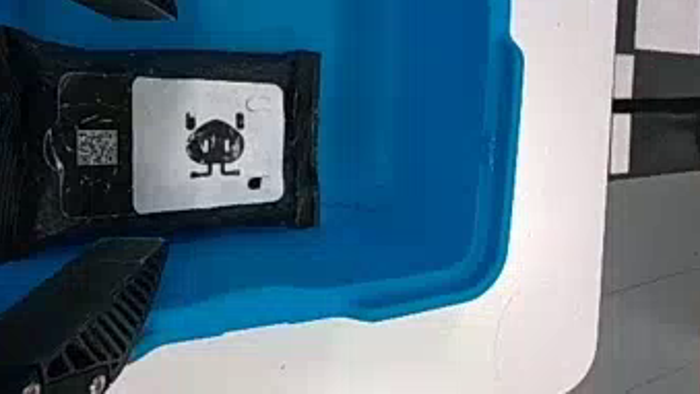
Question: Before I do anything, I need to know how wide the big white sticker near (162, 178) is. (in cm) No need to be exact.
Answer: around 6cm

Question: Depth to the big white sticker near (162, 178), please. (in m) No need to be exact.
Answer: around 0.18m

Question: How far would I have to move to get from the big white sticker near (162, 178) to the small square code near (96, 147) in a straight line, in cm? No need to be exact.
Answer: around 3cm

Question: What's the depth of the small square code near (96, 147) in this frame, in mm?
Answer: around 172mm

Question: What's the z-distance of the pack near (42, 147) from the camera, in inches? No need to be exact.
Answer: around 7in

